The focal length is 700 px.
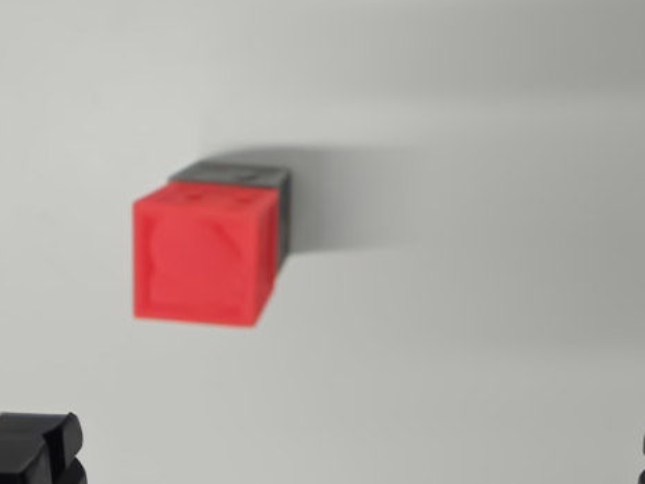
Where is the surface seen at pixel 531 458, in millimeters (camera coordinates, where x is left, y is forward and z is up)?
(-132, 437, -136)

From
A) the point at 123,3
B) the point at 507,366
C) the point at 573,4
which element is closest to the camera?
the point at 573,4

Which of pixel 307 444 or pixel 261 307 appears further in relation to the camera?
pixel 307 444

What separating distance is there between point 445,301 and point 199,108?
181mm

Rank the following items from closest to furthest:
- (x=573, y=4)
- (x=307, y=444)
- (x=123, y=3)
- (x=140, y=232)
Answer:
(x=140, y=232), (x=573, y=4), (x=123, y=3), (x=307, y=444)

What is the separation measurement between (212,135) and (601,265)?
236 mm

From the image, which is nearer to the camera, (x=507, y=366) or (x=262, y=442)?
(x=507, y=366)

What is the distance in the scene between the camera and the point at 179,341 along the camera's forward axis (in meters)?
0.442

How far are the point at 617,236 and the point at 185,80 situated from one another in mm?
260

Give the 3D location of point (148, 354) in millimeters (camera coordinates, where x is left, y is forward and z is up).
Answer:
(107, 447, -70)

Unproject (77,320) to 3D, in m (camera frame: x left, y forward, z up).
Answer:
(0.149, 0.446, -0.048)

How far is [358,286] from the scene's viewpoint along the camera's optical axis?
0.421m

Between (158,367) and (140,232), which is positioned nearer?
(140,232)

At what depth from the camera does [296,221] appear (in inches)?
16.35

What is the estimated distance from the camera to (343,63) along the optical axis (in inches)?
15.35

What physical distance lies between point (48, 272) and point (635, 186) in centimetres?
34.8

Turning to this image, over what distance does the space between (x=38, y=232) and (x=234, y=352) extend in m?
0.135

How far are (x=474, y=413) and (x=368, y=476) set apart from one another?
3.17 inches

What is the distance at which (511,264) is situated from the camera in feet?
1.337

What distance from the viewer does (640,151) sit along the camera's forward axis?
38.3cm

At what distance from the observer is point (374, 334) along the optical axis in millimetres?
428

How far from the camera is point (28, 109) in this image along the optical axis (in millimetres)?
416

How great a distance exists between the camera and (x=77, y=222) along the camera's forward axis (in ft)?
1.411
